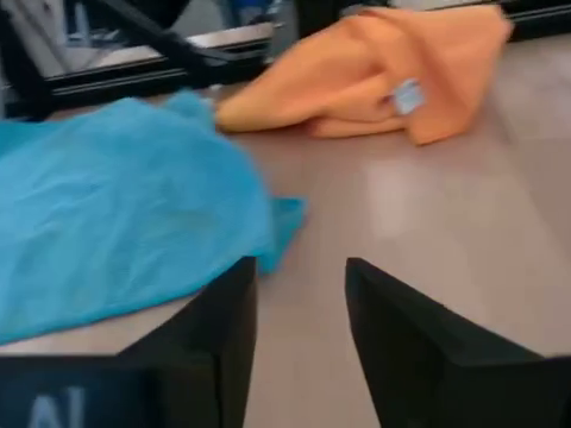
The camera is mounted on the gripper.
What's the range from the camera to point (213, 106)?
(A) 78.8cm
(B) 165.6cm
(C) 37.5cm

C

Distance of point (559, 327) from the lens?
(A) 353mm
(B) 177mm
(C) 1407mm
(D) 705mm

B

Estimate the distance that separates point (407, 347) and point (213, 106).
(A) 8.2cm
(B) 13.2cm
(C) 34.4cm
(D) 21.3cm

C

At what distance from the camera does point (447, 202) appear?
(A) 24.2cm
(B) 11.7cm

A

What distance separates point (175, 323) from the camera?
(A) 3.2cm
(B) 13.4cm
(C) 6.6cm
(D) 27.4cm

C

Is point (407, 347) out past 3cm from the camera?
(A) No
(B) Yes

B

